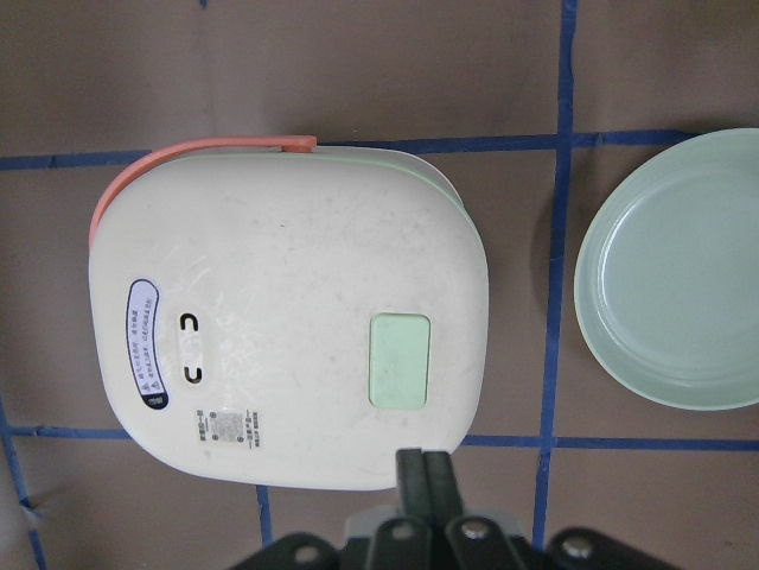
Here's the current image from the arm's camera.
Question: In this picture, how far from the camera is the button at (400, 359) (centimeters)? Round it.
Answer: roughly 24 centimeters

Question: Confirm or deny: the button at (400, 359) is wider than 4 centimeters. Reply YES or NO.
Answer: NO

